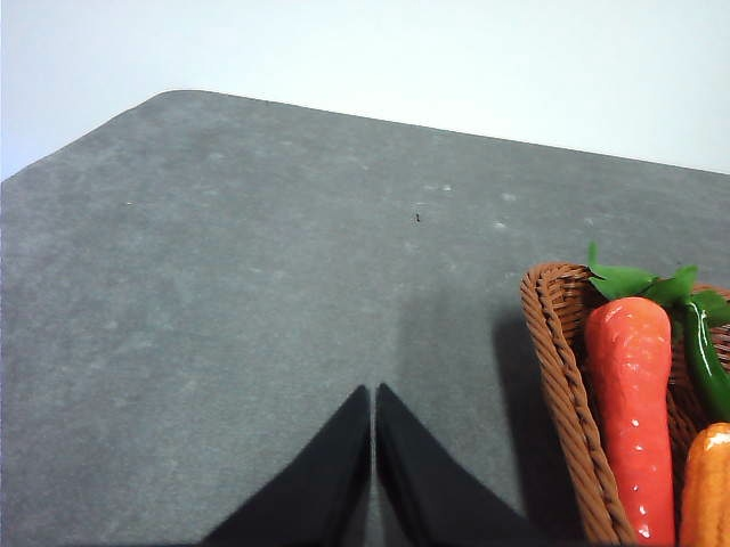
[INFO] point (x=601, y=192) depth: 24.2 in.
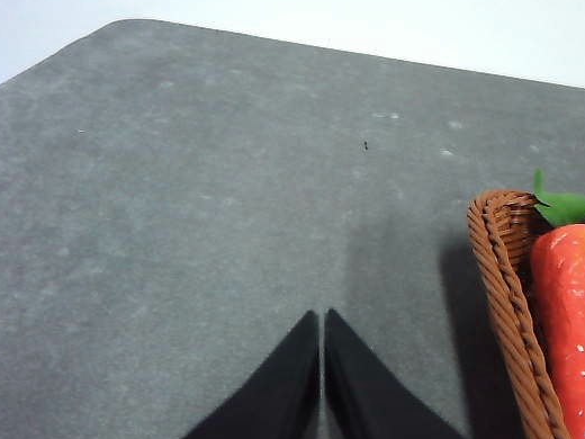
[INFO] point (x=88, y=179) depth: 15.2 in.
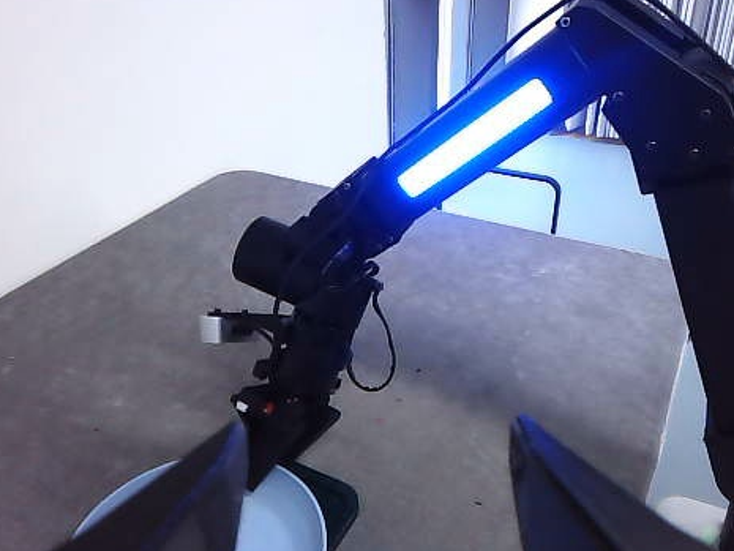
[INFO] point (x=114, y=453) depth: 27.1 in.
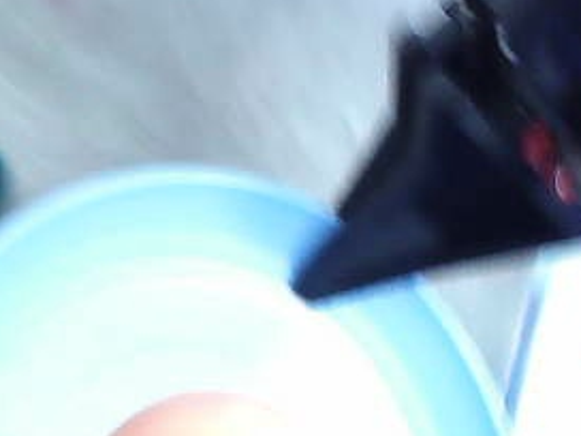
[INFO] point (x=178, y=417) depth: 4.2 in.
